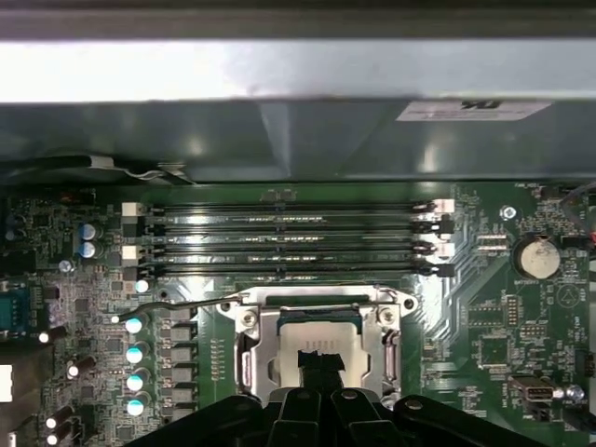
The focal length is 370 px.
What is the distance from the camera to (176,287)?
7.57 inches

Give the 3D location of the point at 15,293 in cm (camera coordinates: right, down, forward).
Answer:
(-14.6, 3.4, 18.8)

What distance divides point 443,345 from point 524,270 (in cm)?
5.7

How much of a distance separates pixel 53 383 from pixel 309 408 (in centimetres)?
16.1

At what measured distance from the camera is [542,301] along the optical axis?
0.637 feet

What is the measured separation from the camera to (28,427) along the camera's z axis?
0.604 ft

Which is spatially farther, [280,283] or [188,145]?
[280,283]

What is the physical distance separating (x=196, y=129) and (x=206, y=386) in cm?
14.1

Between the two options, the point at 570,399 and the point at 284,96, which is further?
the point at 570,399

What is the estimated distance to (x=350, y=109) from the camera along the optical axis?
8.2cm

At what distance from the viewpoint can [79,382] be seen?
19.2 centimetres

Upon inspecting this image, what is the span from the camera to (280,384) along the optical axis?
18.2 cm

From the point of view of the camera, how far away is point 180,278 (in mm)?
192

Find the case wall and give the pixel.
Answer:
[280, 130]

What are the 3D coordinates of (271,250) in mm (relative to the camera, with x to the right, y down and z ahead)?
(-14, 11, 191)

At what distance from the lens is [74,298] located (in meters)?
0.192

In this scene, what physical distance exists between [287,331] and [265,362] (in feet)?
0.059

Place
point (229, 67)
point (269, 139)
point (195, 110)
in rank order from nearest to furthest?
point (229, 67), point (195, 110), point (269, 139)
